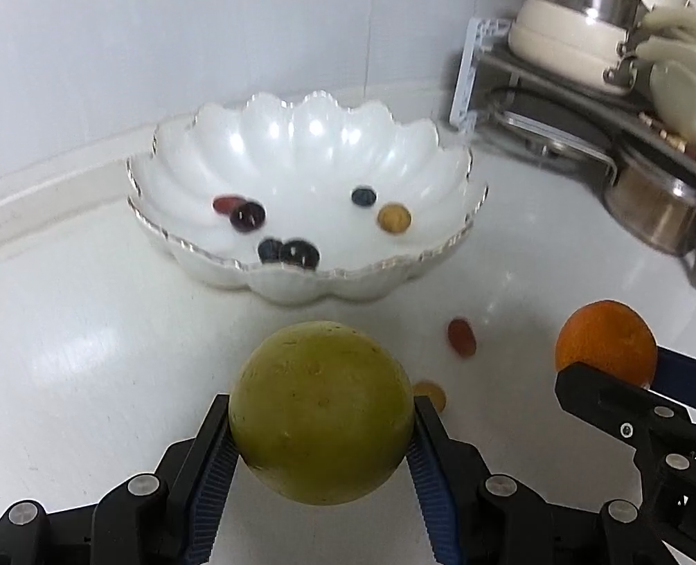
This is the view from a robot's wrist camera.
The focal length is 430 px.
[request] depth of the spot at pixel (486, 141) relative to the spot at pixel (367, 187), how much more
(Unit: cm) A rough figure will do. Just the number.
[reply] 18
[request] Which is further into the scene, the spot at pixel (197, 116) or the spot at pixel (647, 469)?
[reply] spot at pixel (197, 116)
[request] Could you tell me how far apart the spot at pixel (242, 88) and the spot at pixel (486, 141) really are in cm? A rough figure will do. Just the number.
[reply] 34
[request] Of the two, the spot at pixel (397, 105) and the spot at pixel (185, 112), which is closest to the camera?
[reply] spot at pixel (185, 112)
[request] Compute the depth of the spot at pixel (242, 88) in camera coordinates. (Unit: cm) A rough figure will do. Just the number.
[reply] 41
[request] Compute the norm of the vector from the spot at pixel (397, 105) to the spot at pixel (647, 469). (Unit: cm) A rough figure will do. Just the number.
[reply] 53
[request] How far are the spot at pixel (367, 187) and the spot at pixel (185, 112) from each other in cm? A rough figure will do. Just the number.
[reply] 20
